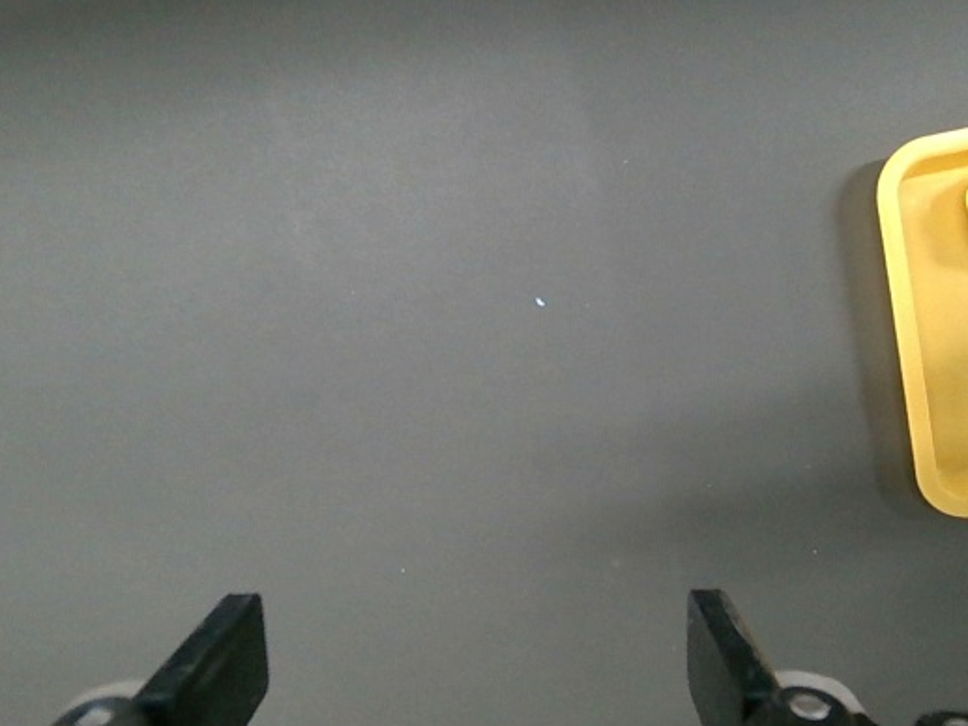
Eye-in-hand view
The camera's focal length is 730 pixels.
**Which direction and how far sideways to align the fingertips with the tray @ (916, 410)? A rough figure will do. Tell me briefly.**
Just about 28 centimeters to the right.

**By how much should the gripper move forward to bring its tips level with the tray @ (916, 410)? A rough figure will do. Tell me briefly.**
33 centimeters along the approach axis.

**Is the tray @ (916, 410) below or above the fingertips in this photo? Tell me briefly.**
In the photo, the tray @ (916, 410) is above the fingertips.

